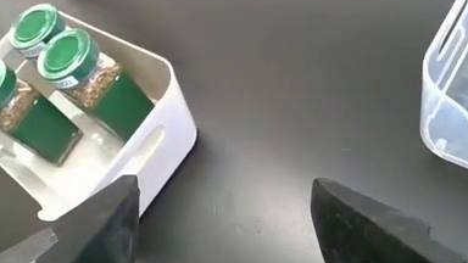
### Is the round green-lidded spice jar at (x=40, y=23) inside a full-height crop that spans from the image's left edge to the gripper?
yes

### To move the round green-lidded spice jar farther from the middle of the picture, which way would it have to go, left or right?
left

